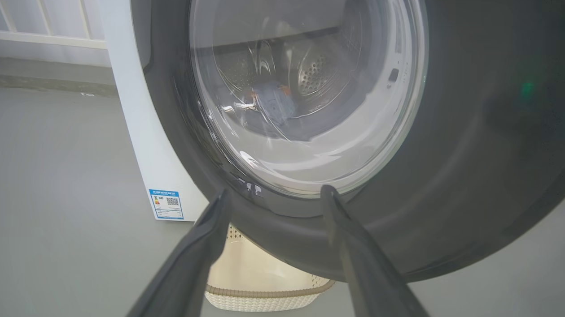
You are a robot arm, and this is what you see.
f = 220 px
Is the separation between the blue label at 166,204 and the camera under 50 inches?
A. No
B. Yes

B

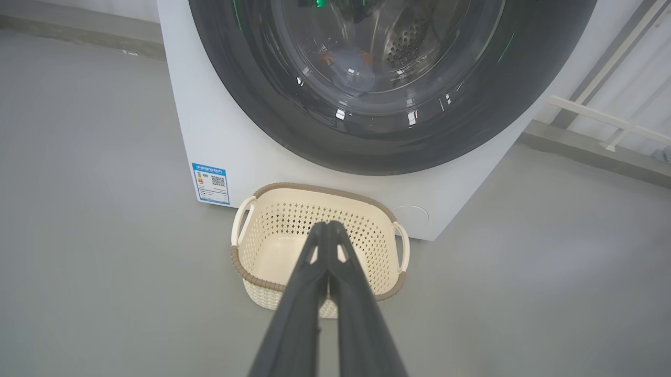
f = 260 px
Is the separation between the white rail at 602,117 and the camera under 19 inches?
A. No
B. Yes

A

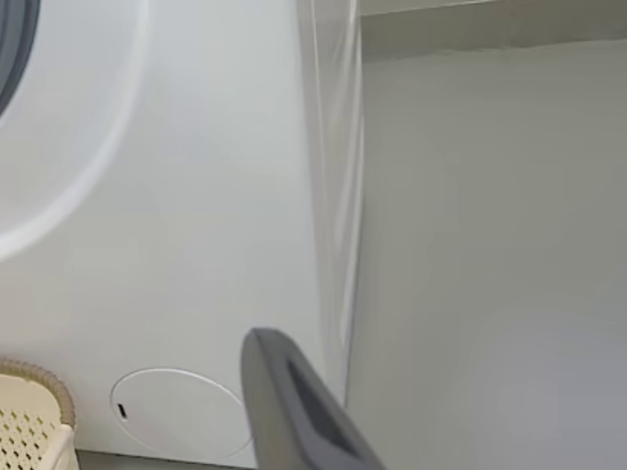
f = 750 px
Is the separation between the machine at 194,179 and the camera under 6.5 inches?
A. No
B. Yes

A

